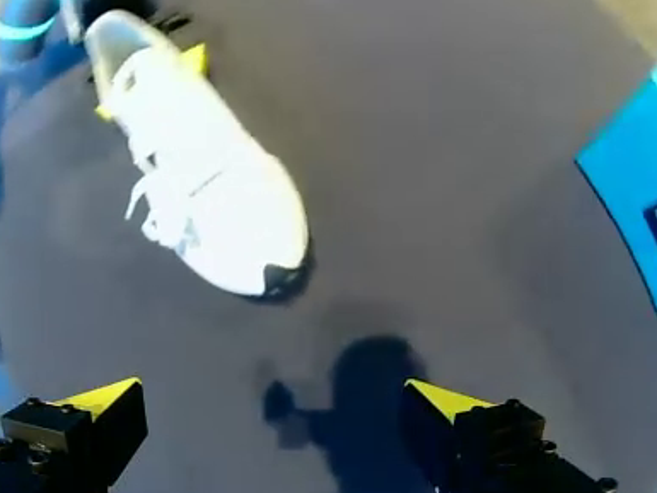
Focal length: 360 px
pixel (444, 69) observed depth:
32.1 centimeters
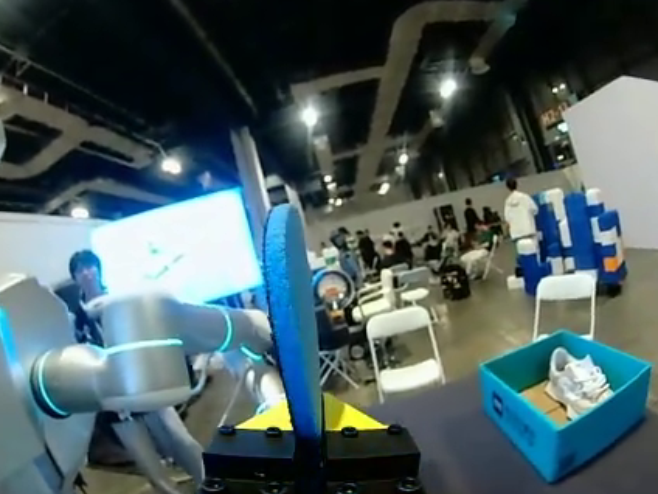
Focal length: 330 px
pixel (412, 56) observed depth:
430.0 centimeters
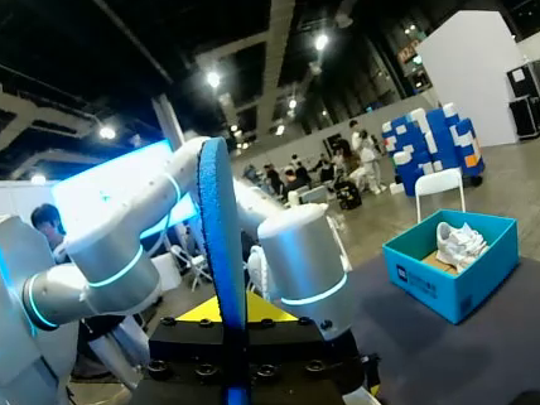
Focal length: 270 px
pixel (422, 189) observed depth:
190.1 centimeters
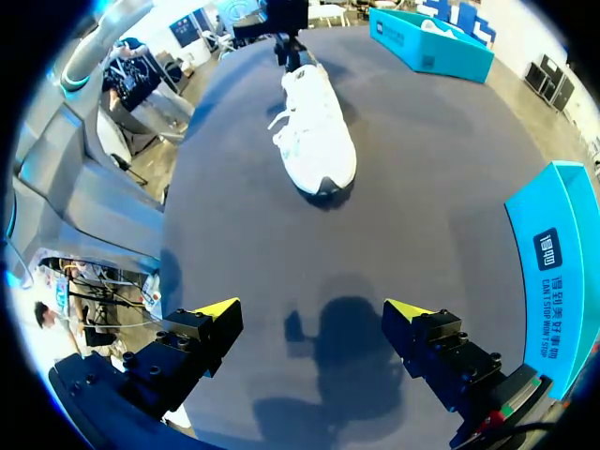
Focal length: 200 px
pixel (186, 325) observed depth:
6.3 centimeters
